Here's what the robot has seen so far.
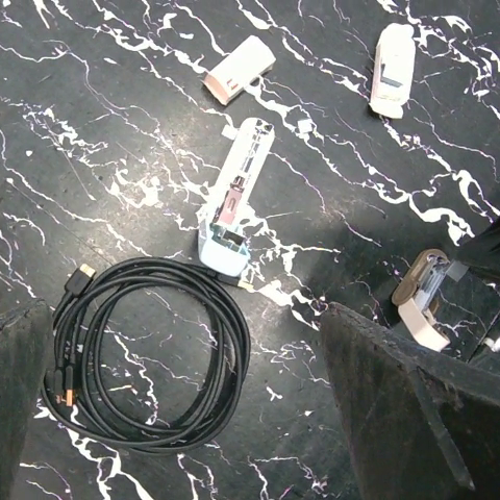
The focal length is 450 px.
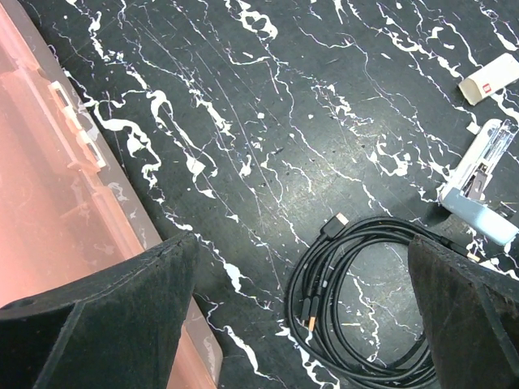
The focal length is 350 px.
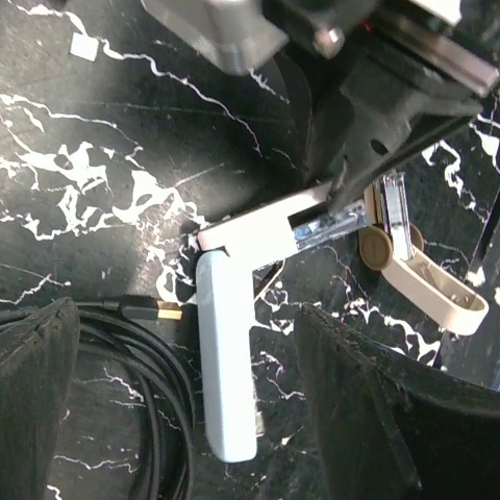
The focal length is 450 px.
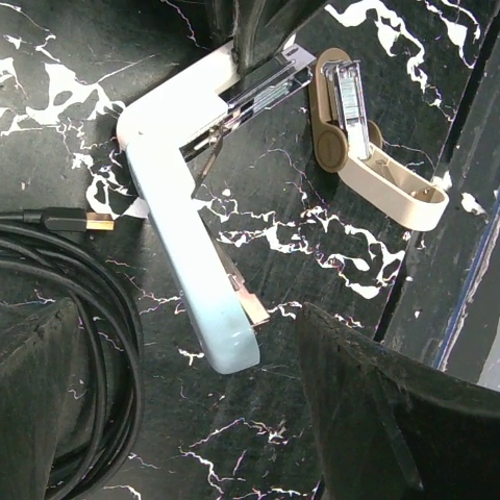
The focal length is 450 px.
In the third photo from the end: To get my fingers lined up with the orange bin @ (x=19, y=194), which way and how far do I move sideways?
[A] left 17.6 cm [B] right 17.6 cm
[A]
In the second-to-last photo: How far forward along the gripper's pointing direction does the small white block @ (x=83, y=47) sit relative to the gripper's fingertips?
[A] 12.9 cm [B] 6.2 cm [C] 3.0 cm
[A]
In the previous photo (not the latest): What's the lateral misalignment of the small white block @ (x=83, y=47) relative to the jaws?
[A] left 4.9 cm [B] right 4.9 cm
[A]
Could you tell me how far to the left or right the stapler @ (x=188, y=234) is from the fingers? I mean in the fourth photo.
right 0.1 cm
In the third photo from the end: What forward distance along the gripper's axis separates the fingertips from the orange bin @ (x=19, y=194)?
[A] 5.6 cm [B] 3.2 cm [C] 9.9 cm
[A]
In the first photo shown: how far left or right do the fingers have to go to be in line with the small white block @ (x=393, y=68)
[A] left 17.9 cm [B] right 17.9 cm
[B]
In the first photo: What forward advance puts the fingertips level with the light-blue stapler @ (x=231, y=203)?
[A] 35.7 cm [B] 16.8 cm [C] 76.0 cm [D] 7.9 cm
[B]
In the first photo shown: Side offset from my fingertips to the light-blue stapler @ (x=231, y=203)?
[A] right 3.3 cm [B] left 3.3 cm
[A]
